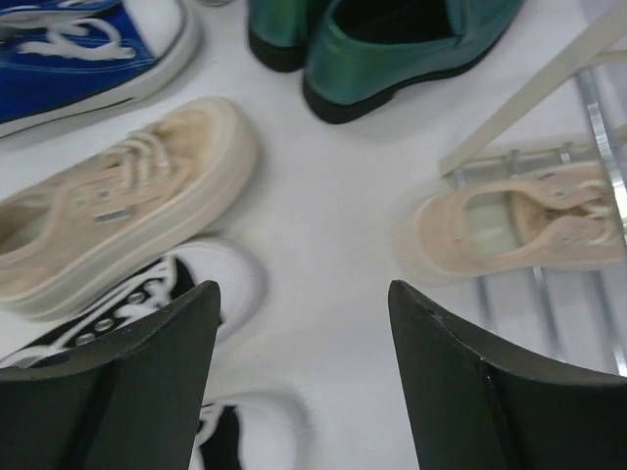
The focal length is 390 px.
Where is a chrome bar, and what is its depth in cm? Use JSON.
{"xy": [460, 178], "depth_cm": 39.8}
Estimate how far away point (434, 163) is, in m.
0.40
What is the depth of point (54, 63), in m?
0.34
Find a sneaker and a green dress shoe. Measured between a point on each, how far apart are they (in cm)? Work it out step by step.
Sneaker: pixel (103, 217), depth: about 27.7 cm
Green dress shoe: pixel (373, 48), depth: about 30.9 cm
Offset across the image: about 24.5 cm
Depth offset = 30.9 - 27.7 = 3.2 cm
Straight-line distance = sqrt(offset across the image^2 + depth offset^2) = sqrt(24.5^2 + 3.2^2) = 24.7 cm
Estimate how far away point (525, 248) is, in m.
0.28
